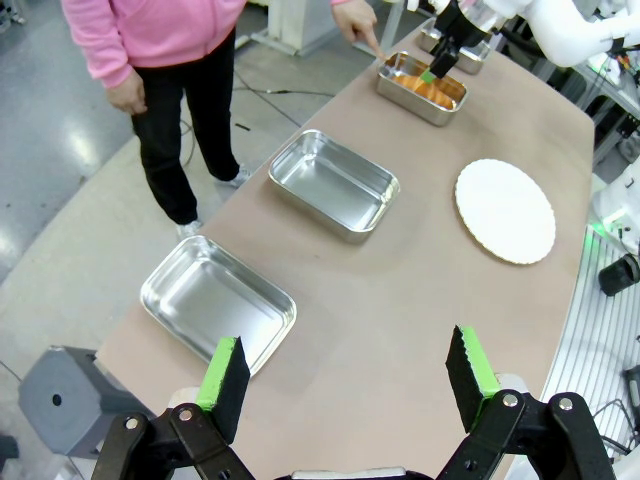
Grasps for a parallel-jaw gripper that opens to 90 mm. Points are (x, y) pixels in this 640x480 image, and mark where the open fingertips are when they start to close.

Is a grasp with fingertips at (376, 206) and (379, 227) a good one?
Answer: No

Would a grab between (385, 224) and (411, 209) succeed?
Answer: No

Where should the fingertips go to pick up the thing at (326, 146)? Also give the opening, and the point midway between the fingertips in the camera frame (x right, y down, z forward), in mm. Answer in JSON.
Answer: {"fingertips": [[264, 165], [304, 180]], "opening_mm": 70, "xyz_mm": [-56, -115, 566]}

